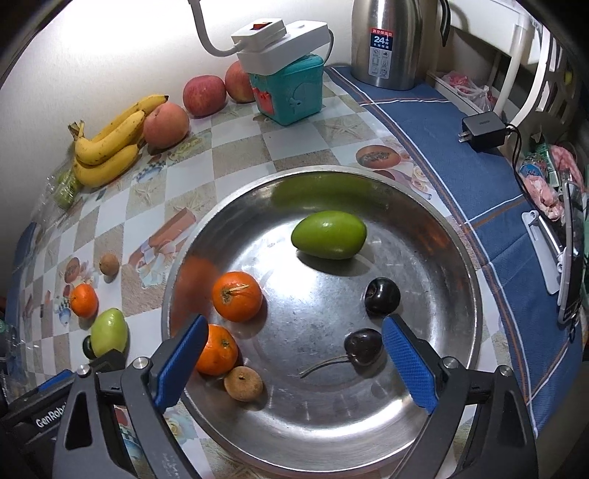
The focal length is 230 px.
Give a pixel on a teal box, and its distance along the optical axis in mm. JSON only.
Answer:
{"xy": [290, 90], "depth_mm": 211}

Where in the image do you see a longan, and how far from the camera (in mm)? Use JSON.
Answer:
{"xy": [243, 383], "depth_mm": 129}

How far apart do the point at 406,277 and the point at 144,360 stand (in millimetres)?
180

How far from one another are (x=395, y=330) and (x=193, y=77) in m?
0.44

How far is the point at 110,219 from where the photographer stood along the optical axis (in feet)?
0.76

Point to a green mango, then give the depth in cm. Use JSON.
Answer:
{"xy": [329, 240], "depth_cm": 15.6}

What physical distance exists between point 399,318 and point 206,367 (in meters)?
0.12

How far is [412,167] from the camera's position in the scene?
211 mm

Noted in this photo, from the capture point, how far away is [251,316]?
15.5cm

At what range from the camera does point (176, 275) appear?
0.15 metres

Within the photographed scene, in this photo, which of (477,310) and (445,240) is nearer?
(477,310)

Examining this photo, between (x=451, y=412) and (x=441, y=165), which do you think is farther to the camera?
(x=441, y=165)

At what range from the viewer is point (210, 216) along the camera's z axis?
0.560 ft

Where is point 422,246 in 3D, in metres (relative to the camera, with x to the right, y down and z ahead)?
(0.106, -0.006, 0.164)

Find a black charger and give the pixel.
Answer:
(482,131)

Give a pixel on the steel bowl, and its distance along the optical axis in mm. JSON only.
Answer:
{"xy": [464, 265], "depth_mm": 133}

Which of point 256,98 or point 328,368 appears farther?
point 256,98

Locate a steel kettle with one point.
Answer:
(387, 40)

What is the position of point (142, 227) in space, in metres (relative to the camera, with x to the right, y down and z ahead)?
(-0.174, -0.030, 0.218)

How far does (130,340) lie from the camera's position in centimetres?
16.8

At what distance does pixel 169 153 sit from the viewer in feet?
0.87

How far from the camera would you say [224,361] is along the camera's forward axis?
0.13 metres
